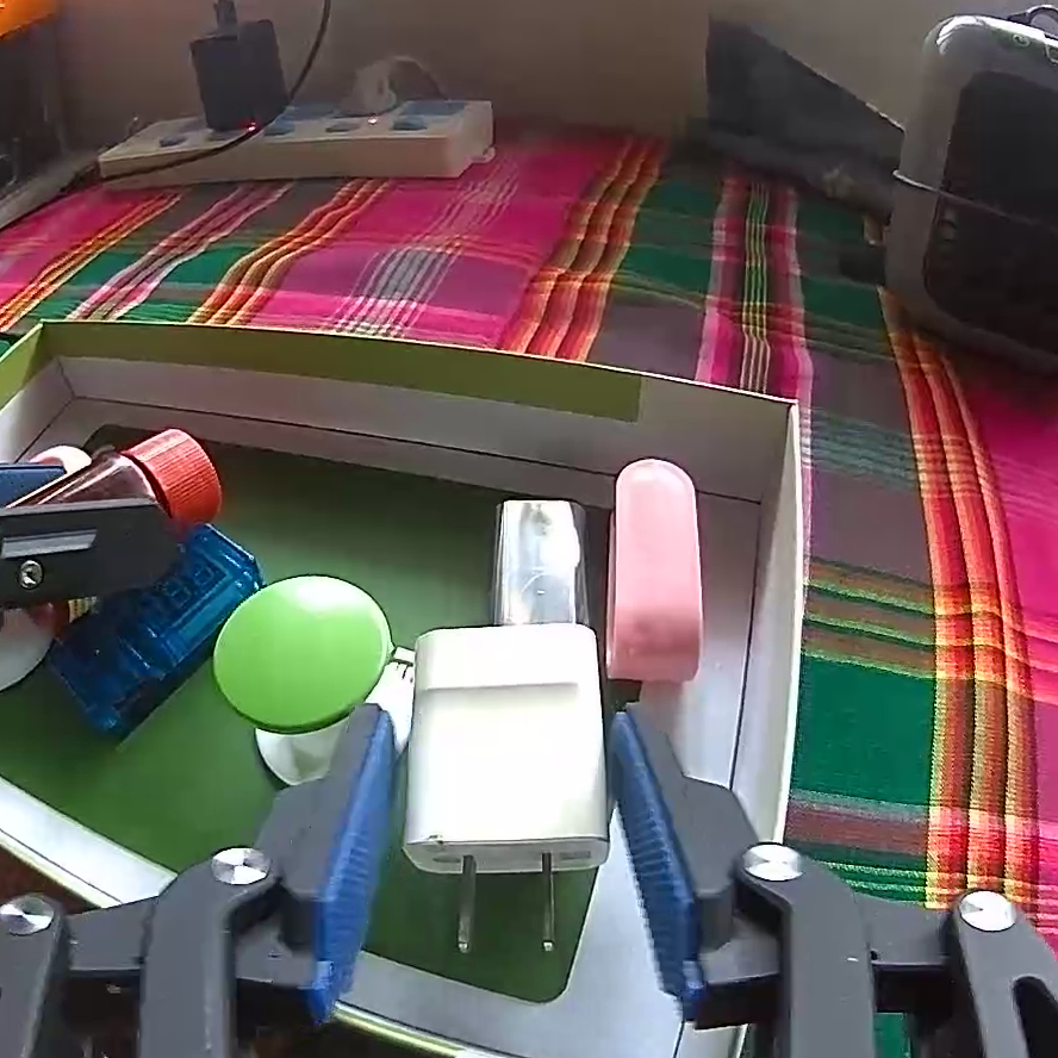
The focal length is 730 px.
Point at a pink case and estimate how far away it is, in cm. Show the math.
Location: (655, 576)
Opposite edges: (609, 573), (702, 573)
Size in pixels = 702 - 609 = 93 px
Actual size ~ 1.9 cm
Depth = focal length * actual size / size in pixels = 730 * 1.9 / 93 = 14.9 cm
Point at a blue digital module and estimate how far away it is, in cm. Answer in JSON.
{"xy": [156, 623], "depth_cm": 15.4}
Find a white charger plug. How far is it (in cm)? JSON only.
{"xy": [508, 754], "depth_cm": 11.3}
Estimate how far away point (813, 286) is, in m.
0.275
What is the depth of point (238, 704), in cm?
12.1
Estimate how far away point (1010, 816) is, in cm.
12.6
